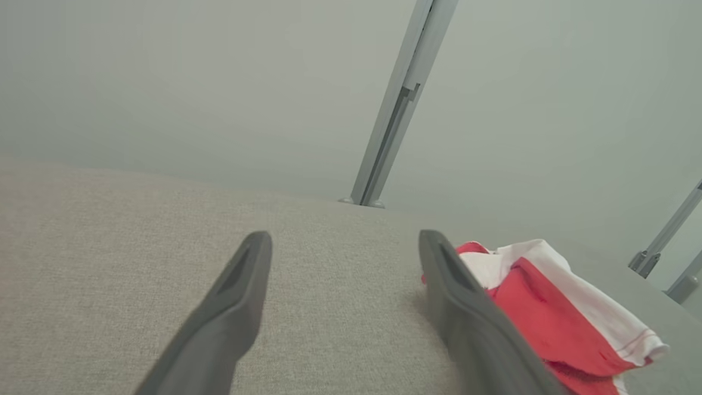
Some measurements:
Question: i need the depth for pixel (486, 254)
Answer: Roughly 31.7 cm

Question: Pixel (438, 109) is further than pixel (621, 291) by how much?
Answer: Roughly 27.7 cm

Question: Looking at this photo, what's the depth of pixel (592, 335)?
Answer: Roughly 23.8 cm

Question: As seen in the photo, which lies farther from the camera: pixel (321, 60) or pixel (260, 266)?
Answer: Pixel (321, 60)

